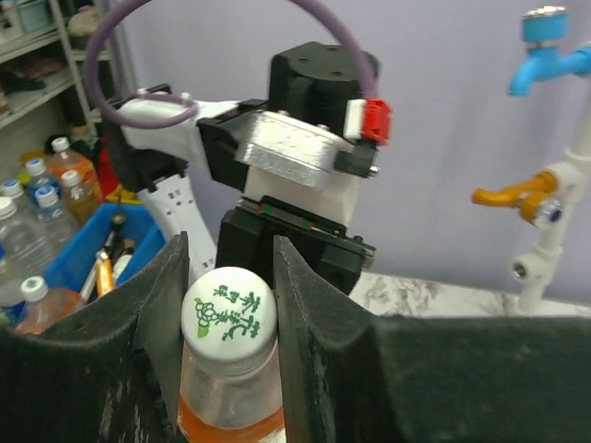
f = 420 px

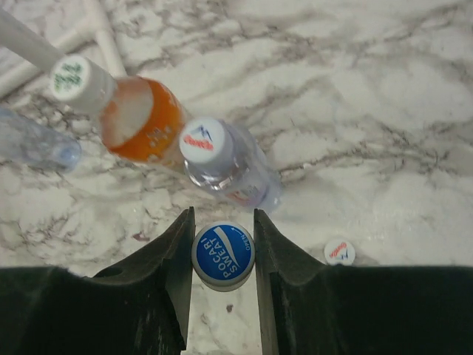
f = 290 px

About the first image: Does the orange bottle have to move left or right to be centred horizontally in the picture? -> right
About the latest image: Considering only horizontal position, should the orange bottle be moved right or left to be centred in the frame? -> right
